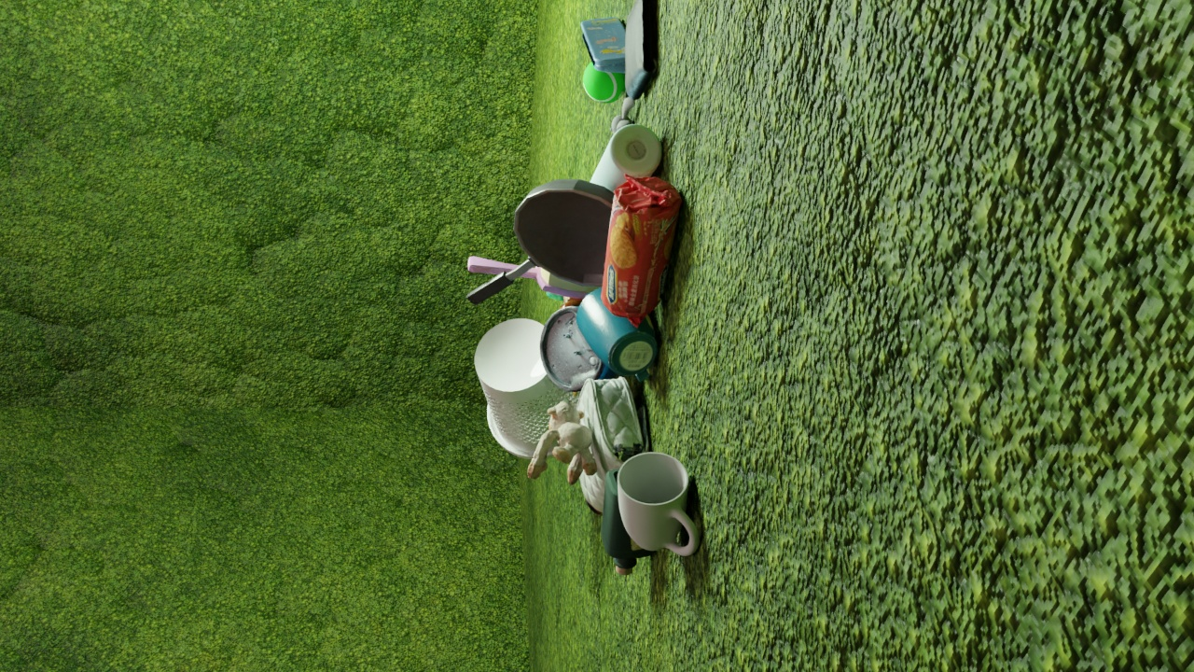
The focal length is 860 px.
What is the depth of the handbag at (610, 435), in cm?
114.9
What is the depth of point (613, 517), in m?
1.01
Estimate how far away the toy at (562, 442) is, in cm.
108.8
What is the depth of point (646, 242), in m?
0.93
